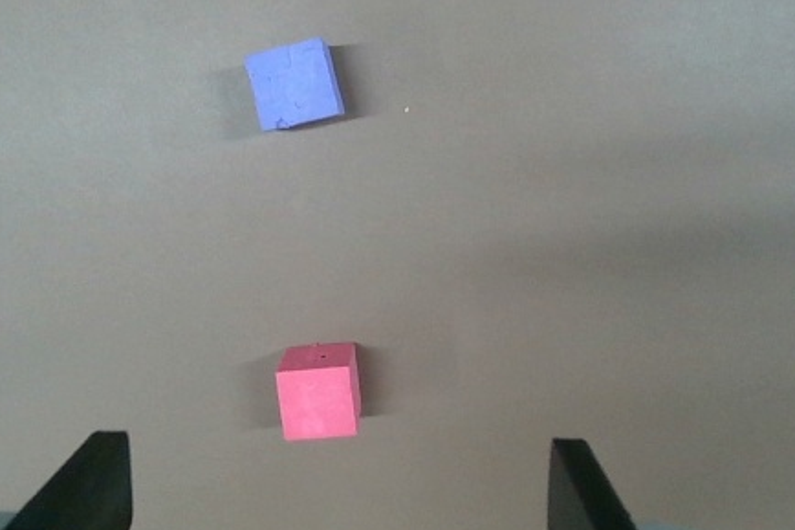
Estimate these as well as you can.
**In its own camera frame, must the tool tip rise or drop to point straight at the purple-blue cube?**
Shift up, then it points at the purple-blue cube.

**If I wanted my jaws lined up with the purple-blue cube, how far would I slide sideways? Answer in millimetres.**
Best guess: 61 millimeters to the left.

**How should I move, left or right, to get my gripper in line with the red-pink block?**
That's left.

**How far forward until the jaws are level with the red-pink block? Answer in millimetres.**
400 millimeters along the approach axis.

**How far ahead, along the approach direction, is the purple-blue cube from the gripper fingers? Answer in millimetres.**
Roughly 391 millimeters ahead of the tips.

